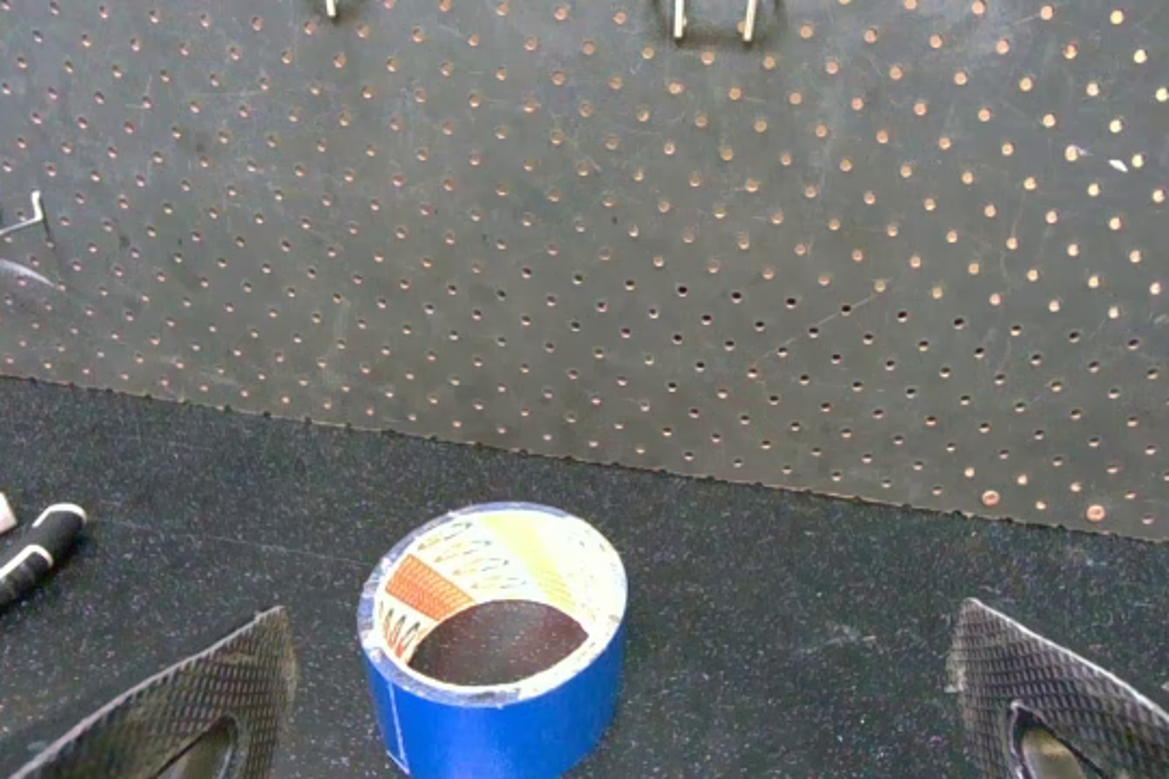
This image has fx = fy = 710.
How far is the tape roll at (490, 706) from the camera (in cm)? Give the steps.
Actual size ≈ 8.1 cm
Opposite edges: (360, 640), (622, 640)
Size in pixels = 622 − 360 = 262 px
Depth = focal length × actual size ÷ size in pixels = 710 × 8.1 ÷ 262 = 22.0 cm
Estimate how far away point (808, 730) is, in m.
0.255
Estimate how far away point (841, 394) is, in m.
0.350
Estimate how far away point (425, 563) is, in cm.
25.4
